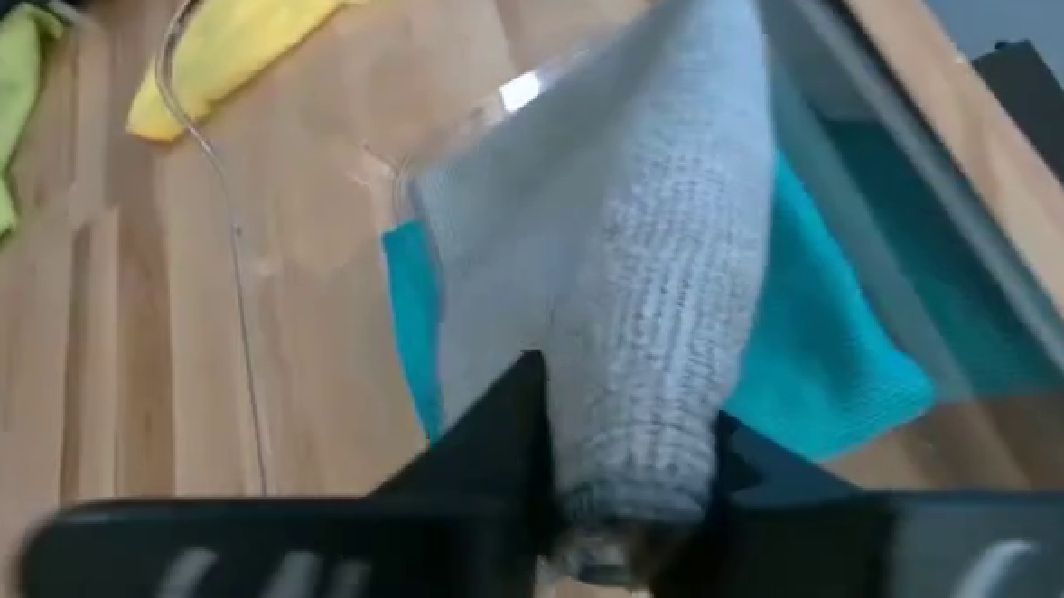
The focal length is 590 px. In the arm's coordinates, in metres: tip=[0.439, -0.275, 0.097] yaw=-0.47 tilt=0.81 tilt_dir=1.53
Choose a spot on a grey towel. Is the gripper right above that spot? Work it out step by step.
Grey towel: at (653, 398)
Spot straight below the gripper: (676, 426)
Error right in the picture ≈ 0.020 m (measured in the arm's xy plane; from this camera angle, the point appears left of the landing spot)
Error up in the picture ≈ -0.010 m (measured in the arm's xy plane; from this camera angle, the point appears above the landing spot)
Picture right, in the arm's axes = (cos(yaw), sin(yaw)) = (cos(-0.47), sin(-0.47)) = (0.892, -0.453)
Picture up, in the arm's axes = (-sin(yaw), cos(yaw)) = (0.453, 0.892)
Move = error right × picture right + error up × picture up = 0.020 × (0.892, -0.453) + (-0.010) × (0.453, 0.892) = (0.013, -0.018) m
Target = tip + move = (0.439, -0.275) + (0.013, -0.018) = (0.452, -0.293) m
Distance to move = √(0.013² + (-0.018)²) = 0.022 m
Lined up (within 0.02 m)? 0.022 ≥ 0.02, so no
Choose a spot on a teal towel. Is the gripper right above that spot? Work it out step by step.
Teal towel: at (844, 345)
Spot straight below the gripper: (676, 426)
Error right in the picture ≈ 0.051 m
Error up in the picture ≈ 0.016 m
Picture right, in the arm's axes = (cos(yaw), sin(yaw)) = (cos(-0.47), sin(-0.47)) = (0.892, -0.453)
Picture up, in the arm's axes = (-sin(yaw), cos(yaw)) = (0.453, 0.892)
Move = error right × picture right + error up × picture up = 0.051 × (0.892, -0.453) + 0.016 × (0.453, 0.892) = (0.053, -0.009) m
Target = tip + move = (0.439, -0.275) + (0.053, -0.009) = (0.492, -0.284) m
Distance to move = √(0.053² + (-0.009)²) = 0.054 m
Lined up (within 0.02 m)? 0.054 ≥ 0.02, so no
